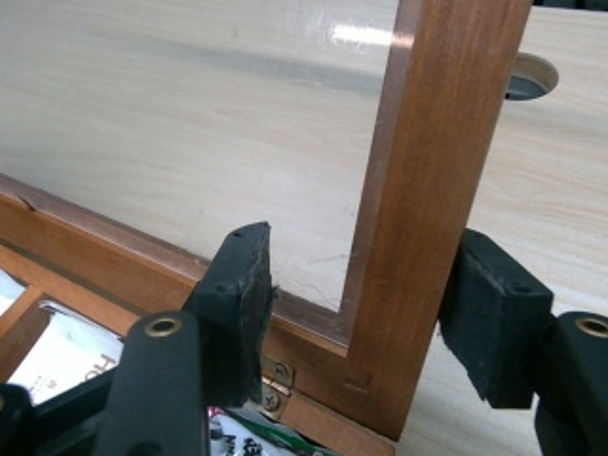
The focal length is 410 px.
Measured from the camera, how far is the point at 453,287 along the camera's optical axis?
0.268 ft

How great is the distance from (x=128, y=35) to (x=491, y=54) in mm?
373

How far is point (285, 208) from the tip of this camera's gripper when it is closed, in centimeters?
10.8

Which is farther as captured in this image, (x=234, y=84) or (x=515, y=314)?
(x=234, y=84)

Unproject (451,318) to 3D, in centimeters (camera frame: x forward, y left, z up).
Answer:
(8.2, -3.0, -1.8)

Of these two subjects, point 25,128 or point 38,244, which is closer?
point 38,244

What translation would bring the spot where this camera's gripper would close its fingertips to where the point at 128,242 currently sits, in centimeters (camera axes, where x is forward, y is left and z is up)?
(2.0, 6.8, 0.2)

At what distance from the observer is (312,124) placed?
25.2 centimetres

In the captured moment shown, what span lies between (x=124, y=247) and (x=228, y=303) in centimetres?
6.7

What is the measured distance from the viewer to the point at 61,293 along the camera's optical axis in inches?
5.64

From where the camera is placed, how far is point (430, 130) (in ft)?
0.234

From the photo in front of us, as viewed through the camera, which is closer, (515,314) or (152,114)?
(515,314)

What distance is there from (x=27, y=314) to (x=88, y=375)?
0.031m

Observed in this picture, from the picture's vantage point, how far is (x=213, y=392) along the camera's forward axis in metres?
0.077

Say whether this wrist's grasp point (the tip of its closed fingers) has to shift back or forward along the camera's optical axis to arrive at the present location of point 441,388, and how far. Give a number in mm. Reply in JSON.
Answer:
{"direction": "forward", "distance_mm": 42}

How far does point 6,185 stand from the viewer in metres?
0.173

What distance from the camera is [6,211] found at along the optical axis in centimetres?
16.2

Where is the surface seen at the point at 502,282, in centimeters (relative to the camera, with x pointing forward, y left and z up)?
(6.9, -3.4, -0.9)

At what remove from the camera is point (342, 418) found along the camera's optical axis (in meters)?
0.091

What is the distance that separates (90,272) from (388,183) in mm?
116

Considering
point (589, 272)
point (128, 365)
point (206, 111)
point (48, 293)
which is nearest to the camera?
point (128, 365)

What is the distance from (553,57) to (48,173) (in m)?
0.327

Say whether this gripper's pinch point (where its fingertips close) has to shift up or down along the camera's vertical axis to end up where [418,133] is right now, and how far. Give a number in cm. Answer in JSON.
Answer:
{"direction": "up", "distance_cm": 2.3}

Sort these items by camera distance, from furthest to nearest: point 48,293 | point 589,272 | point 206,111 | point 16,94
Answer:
point 16,94
point 206,111
point 589,272
point 48,293

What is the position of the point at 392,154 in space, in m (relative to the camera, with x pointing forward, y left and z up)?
(0.075, -0.016, 0.013)

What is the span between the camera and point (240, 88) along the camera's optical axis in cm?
28.6

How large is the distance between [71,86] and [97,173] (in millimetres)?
114
